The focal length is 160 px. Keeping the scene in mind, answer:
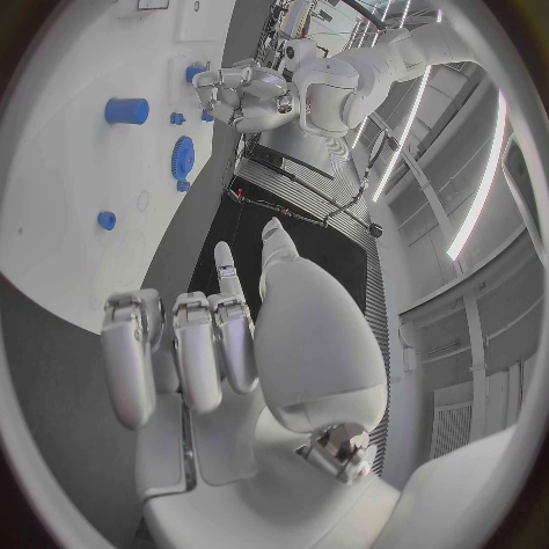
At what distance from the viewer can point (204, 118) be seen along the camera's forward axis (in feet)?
0.727

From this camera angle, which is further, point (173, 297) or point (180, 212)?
point (173, 297)

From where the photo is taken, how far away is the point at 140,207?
5.93 inches

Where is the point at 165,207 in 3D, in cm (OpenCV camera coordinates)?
(-18.5, -9.1, 21.6)

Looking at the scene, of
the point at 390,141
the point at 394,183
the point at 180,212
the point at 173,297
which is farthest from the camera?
the point at 394,183

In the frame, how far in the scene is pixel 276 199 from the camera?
1097 millimetres

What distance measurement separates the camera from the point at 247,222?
3.299 feet

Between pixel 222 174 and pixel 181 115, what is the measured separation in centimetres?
44.8

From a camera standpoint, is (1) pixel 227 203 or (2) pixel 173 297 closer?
(2) pixel 173 297

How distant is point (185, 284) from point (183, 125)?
1.307 feet

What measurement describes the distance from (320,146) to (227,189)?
53.5 centimetres

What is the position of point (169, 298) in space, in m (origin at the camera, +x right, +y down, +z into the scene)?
(-0.271, 0.049, 0.347)

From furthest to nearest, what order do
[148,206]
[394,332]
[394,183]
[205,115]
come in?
[394,183] > [394,332] > [205,115] > [148,206]

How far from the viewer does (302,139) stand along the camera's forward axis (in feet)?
2.297

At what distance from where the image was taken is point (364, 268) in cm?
138.4

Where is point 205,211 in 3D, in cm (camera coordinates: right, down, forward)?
(-23.6, -17.5, 48.7)

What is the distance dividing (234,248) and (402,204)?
129.01 inches

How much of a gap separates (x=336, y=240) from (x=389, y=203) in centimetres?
244.6

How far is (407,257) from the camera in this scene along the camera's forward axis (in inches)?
85.94

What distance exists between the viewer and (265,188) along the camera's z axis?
3.702 feet

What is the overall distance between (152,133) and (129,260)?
0.132 metres

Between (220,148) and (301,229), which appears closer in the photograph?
(220,148)

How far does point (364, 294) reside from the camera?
4.340 ft
